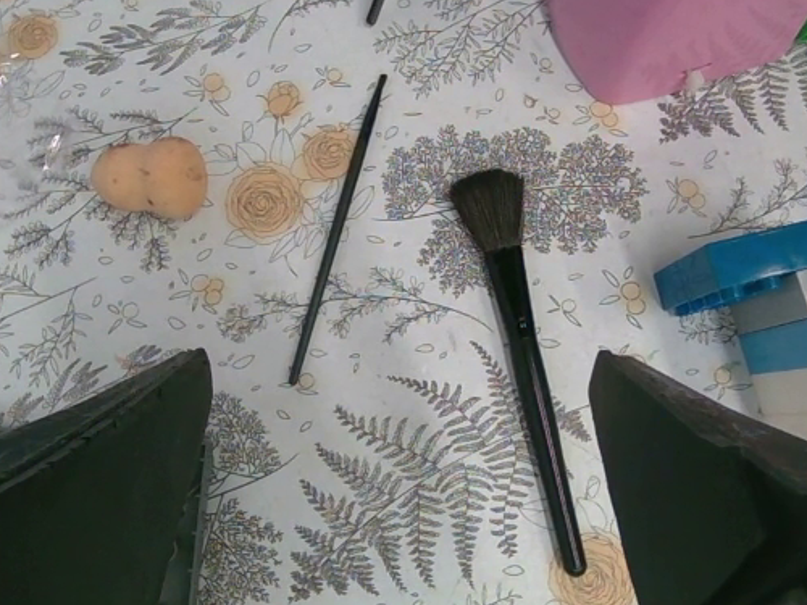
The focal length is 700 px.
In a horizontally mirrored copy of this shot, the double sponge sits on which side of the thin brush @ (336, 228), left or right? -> right
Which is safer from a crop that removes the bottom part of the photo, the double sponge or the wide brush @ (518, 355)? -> the double sponge
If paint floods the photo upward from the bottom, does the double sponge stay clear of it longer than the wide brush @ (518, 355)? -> yes
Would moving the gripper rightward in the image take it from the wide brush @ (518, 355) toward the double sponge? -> no
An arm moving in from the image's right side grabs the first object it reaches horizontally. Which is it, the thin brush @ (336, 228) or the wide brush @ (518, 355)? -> the wide brush
